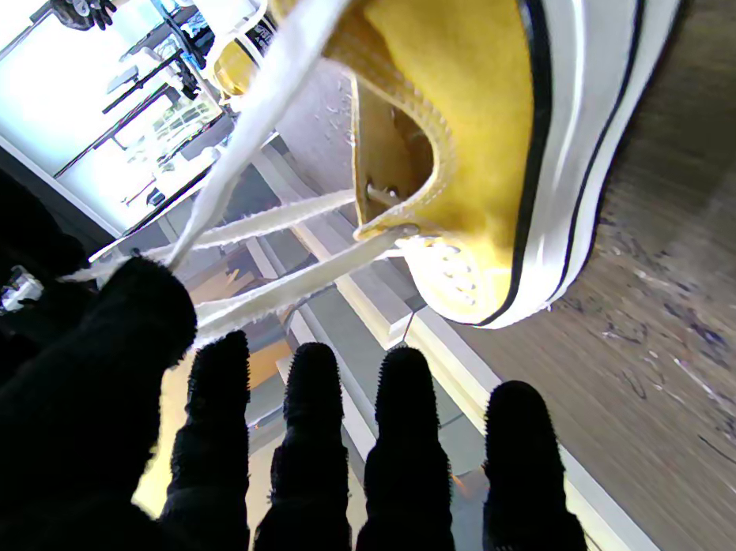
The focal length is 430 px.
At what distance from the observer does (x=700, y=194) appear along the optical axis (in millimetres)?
127

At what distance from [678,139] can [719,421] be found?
0.401ft

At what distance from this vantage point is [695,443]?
8.13 inches

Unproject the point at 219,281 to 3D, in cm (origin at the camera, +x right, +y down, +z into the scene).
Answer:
(-30.0, 1.2, 83.7)

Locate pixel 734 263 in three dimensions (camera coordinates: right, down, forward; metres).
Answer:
(0.098, -0.003, 0.131)

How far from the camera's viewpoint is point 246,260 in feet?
2.787

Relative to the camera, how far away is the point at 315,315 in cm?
67.3

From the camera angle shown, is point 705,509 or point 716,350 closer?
point 716,350

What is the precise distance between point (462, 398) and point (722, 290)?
15.53 inches

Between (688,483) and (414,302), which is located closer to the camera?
(688,483)

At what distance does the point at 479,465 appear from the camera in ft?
1.518

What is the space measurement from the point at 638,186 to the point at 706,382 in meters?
0.084

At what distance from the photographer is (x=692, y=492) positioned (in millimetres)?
242

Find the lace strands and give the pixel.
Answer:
[263, 224]

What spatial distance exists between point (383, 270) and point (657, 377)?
1.606 ft

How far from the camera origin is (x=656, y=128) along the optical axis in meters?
0.125

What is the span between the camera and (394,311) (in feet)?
2.039

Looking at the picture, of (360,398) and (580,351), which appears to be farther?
(360,398)
